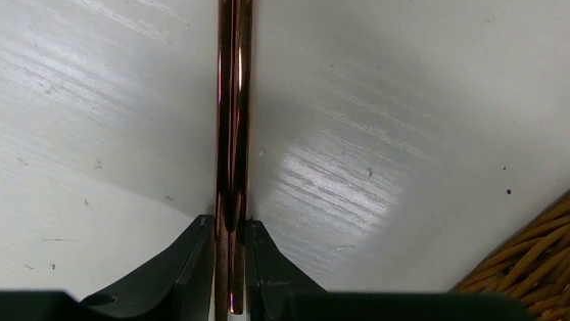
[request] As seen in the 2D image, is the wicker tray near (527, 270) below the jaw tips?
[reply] yes
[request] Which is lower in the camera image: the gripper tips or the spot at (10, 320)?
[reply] the spot at (10, 320)
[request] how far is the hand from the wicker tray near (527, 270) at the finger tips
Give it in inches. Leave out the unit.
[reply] 4.6
